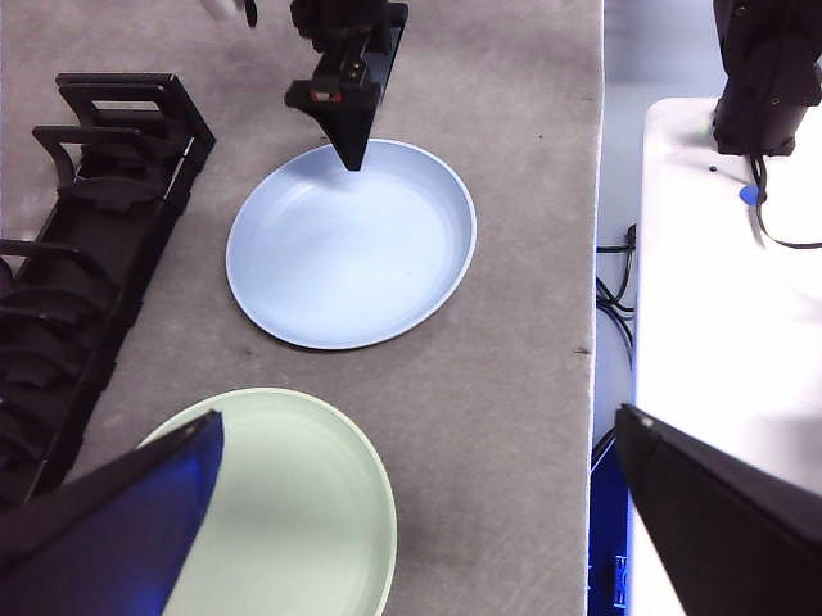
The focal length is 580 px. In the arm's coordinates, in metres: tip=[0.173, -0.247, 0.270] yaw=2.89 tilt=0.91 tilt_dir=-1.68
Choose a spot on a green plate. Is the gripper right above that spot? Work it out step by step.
Green plate: pixel (281, 512)
Where the gripper would land: (502, 570)
Offset right in the image ≈ -0.139 m
Offset up in the image ≈ 0.036 m
Image right, in the arm's axes = (cos(yaw), sin(yaw)) = (cos(2.89), sin(2.89)) = (-0.969, 0.249)
Image up, in the arm's axes = (-sin(yaw), cos(yaw)) = (-0.249, -0.969)
Move = offset right * image right + offset up * image up = -0.139 * (-0.969, 0.249) + 0.036 * (-0.249, -0.969) = (0.126, -0.069) m
New position = tip + move = (0.173, -0.247) + (0.126, -0.069) = (0.299, -0.316) m
Length of the move = sqrt(0.126^2 + (-0.069)^2) = 0.144 m
Lined up (within 0.02 m)? 0.144 >= 0.02, so no
